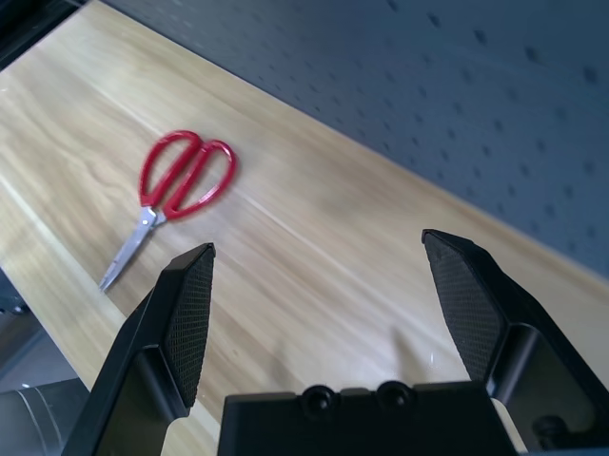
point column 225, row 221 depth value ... 316 mm.
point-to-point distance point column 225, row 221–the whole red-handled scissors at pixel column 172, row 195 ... 52 mm.
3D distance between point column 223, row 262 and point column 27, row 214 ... 204 mm.
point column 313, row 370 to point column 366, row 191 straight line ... 146 mm.
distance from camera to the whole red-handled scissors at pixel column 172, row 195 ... 320 mm.
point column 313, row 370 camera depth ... 261 mm.
